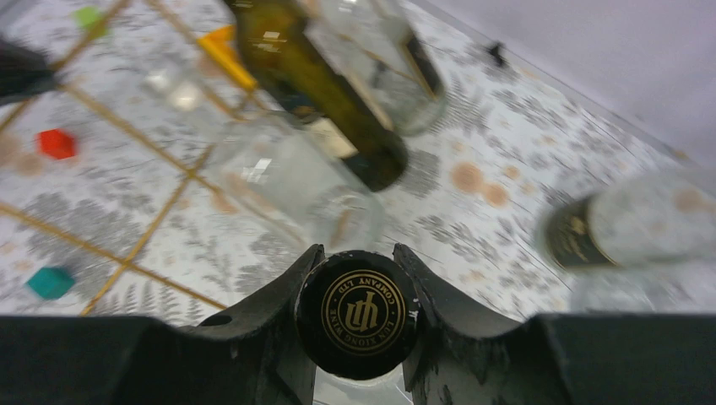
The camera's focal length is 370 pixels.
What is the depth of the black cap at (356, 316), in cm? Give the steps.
Physical span ≈ 3.1 cm
Edge pixels: (345, 376), (369, 252)
Span in the image = √((369 − 345)² + (376 − 252)²) = 126 px
Distance = focal length × physical span / span in the image = 370 × 3.1 / 126 = 9.1 cm
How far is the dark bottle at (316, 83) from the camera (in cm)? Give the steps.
Physical span ≈ 5.9 cm
Edge pixels: (289, 111), (338, 62)
Span in the image = √((338 − 289)² + (111 − 62)²) = 69 px
Distance = focal length × physical span / span in the image = 370 × 5.9 / 69 = 31.6 cm
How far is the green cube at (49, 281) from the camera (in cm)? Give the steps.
Physical span ≈ 3.4 cm
Edge pixels: (39, 271), (62, 294)
Span in the image = √((62 − 39)² + (294 − 271)²) = 33 px
Distance = focal length × physical span / span in the image = 370 × 3.4 / 33 = 38.1 cm
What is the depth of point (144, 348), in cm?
3.6
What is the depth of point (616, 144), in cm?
47.3
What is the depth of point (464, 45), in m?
0.498
